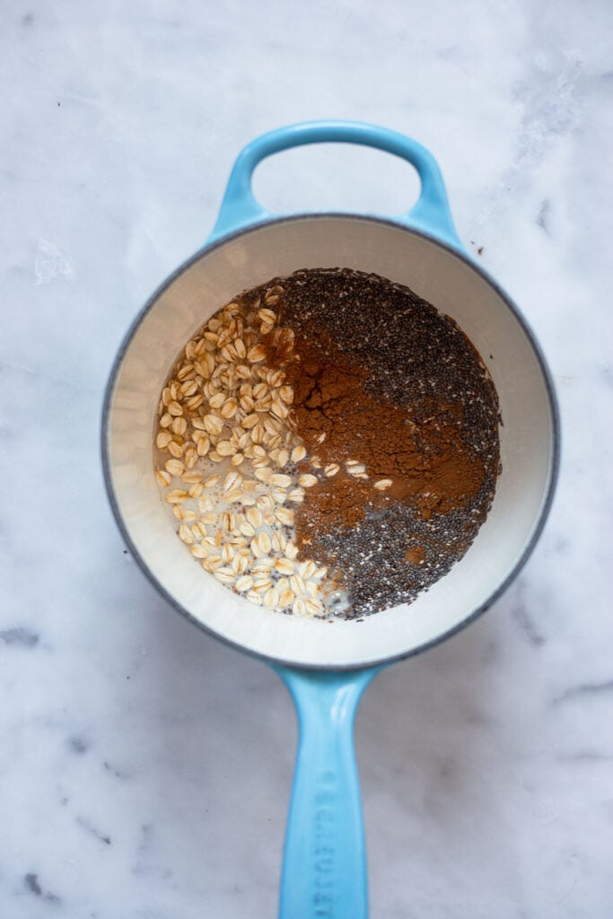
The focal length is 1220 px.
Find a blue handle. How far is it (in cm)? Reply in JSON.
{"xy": [337, 132], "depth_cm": 45.4}
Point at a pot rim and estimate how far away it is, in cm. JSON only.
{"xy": [530, 340], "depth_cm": 44.8}
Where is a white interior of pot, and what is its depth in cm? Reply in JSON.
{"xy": [450, 301], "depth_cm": 49.4}
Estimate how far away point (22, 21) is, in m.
0.53
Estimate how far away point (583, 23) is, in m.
0.53
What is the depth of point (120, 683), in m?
0.53
